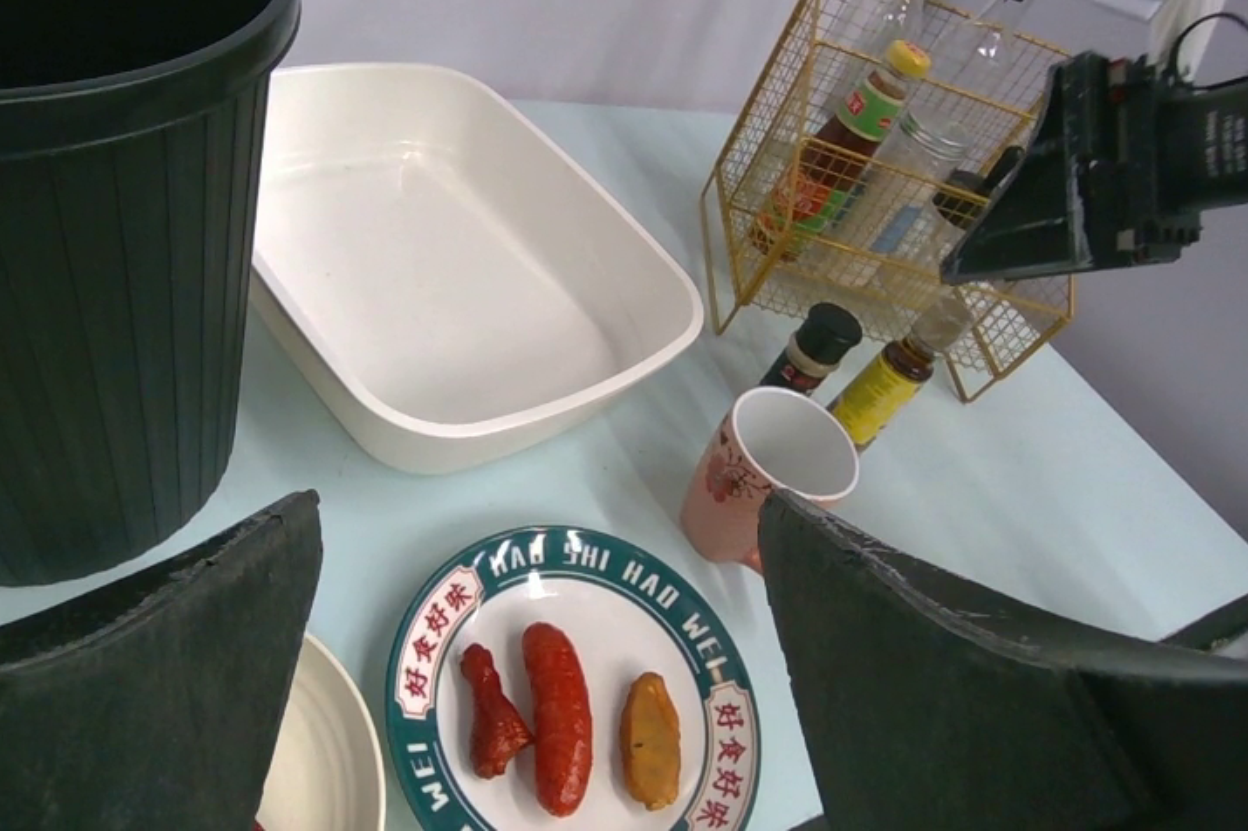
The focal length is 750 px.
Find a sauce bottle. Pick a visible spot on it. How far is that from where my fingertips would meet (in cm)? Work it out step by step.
Where the fingertips would meet: at (538, 509), depth ≈ 14.9 cm
Sauce bottle: at (810, 192), depth ≈ 62.9 cm
Forward = object depth - fingertip depth = 62.9 - 14.9 = 48.0 cm
Right of the fingertips ≈ 22.4 cm
Down from the fingertips ≈ -20.4 cm
Straight-line distance = √(forward² + right² + down²) = √(48.0² + 22.4² + (-20.4)²) = 56.8 cm
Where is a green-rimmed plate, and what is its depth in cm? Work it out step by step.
Pixel: (575, 578)
Edges: (386, 679), (747, 679)
Size in pixels = 747 - 386 = 361 px
Physical size ≈ 19.9 cm
Distance from the camera = focal length · physical size / size in pixels = 750 · 19.9 / 361 = 41.3 cm
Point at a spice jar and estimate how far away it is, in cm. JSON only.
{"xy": [831, 332], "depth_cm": 51.7}
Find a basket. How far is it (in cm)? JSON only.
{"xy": [887, 299], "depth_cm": 68.6}
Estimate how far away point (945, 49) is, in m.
0.610
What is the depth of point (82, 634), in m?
0.080
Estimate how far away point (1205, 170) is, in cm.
35.4
